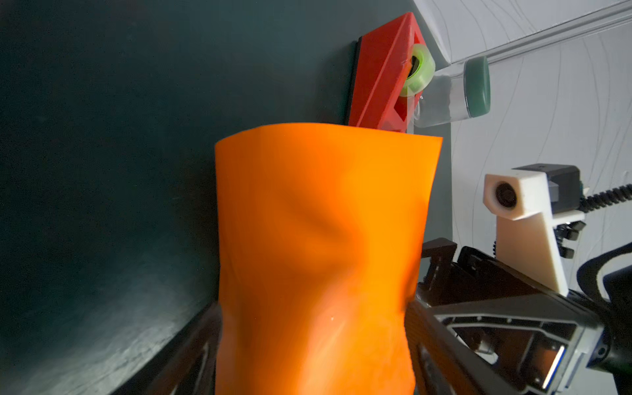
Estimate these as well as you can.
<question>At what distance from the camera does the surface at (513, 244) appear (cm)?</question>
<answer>I'd say 17.4cm.</answer>
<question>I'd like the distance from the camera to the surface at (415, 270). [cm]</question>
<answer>Somewhere near 11.7cm.</answer>
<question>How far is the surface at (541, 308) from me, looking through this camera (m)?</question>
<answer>Somewhere near 0.137m.</answer>
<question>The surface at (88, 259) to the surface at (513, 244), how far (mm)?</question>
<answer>Approximately 273mm.</answer>
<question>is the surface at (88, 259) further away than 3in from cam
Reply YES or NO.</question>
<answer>YES</answer>
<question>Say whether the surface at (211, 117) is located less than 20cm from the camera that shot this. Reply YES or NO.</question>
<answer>YES</answer>
